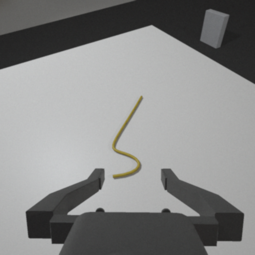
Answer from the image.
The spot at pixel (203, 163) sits 31.9 cm from the camera.
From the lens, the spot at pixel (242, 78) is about 46.7 cm away.
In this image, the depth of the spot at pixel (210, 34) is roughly 224.9 cm.
